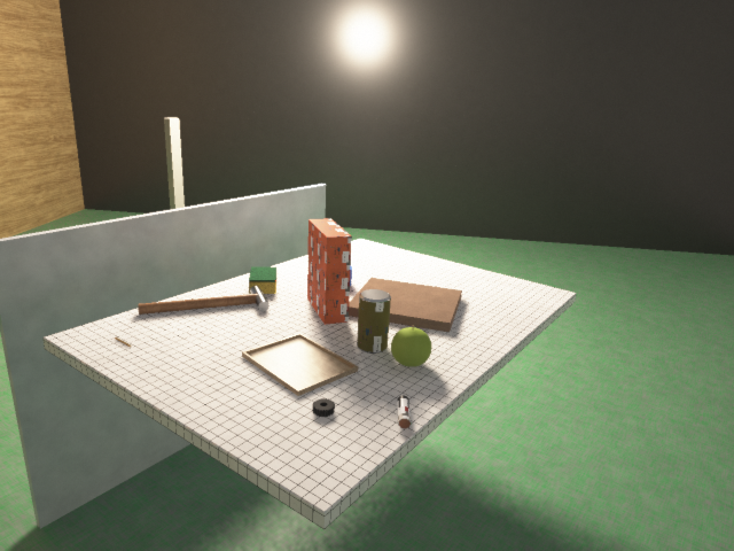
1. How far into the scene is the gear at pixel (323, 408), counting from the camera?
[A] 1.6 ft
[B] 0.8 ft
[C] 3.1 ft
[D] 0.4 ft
[C] 3.1 ft
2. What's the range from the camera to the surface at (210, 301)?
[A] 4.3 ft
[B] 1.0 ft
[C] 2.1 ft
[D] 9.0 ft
[A] 4.3 ft
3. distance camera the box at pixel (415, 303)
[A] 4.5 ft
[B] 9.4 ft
[A] 4.5 ft
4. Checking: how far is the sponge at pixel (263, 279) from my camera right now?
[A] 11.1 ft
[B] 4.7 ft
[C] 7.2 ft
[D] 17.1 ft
[B] 4.7 ft
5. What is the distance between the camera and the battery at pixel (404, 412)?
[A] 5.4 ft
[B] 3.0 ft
[B] 3.0 ft
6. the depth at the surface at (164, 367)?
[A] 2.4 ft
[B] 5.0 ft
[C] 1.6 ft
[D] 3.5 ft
[D] 3.5 ft
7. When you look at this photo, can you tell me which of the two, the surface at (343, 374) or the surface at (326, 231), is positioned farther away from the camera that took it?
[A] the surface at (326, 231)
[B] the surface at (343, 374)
[A] the surface at (326, 231)
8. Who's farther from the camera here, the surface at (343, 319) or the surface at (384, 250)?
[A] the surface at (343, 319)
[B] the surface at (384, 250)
[B] the surface at (384, 250)
